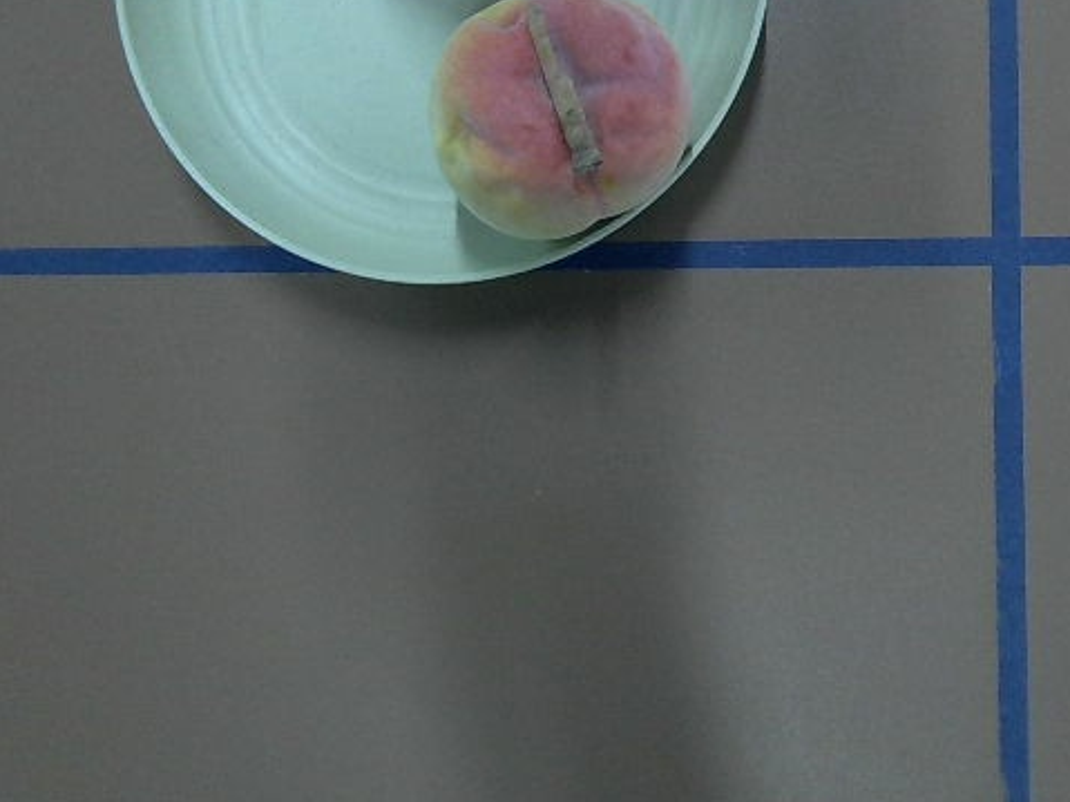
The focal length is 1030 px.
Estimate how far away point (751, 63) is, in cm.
37.4
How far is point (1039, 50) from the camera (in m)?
0.37
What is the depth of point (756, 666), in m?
0.37
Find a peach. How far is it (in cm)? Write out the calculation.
Location: (559, 88)
Edge pixels: (438, 161), (675, 55)
Size in the image = √((675 - 438)² + (161 - 55)²) = 260 px
Actual size ≈ 7.9 cm
Distance from the camera = focal length × actual size / size in the image = 1030 × 7.9 / 260 = 31.3 cm
